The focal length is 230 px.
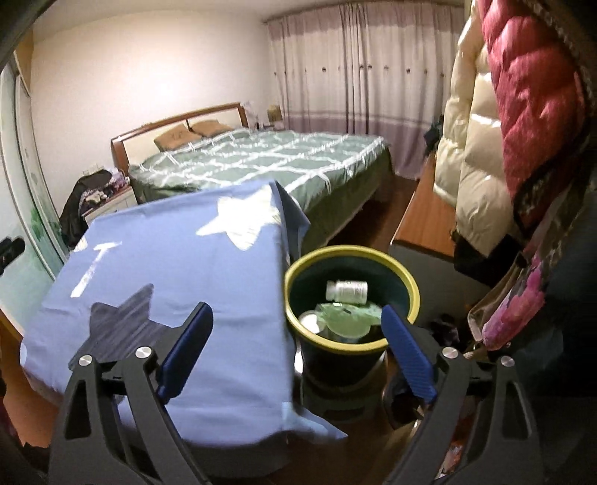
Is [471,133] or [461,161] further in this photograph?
[461,161]

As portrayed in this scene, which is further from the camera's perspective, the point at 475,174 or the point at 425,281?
the point at 425,281

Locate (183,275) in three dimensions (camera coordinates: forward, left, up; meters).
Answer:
(0.352, 0.189, -0.053)

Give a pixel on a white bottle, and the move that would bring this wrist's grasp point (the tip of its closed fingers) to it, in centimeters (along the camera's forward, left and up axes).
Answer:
[347, 290], offset (30.4, -9.9, -5.4)

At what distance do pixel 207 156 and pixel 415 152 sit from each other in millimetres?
2408

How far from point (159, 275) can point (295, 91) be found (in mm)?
3500

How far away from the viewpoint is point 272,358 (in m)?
0.23

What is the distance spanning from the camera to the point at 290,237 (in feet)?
2.44

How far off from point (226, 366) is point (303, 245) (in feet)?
2.98

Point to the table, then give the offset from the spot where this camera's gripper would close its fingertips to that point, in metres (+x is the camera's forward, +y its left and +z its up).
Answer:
(231, 336), offset (0.127, 0.079, -0.076)

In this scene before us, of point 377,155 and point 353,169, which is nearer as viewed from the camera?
point 353,169

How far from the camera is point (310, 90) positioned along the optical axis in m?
2.81

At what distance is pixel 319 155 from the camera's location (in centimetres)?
150.6

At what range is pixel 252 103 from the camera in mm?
3023

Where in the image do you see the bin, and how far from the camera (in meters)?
[295, 269], 0.415 meters

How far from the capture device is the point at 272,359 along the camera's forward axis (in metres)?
0.23

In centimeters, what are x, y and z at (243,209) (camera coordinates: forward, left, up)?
(51.7, 12.1, 7.9)

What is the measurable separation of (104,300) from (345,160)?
56.73 inches

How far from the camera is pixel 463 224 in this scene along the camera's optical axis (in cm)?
31.7

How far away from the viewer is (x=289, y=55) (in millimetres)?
2611
